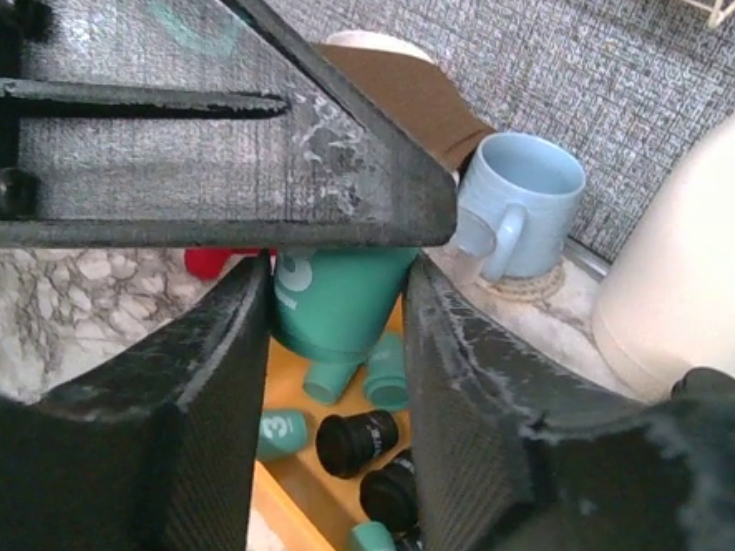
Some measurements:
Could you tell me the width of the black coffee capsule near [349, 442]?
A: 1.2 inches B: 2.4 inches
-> A
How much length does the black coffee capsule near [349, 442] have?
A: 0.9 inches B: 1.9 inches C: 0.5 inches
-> B
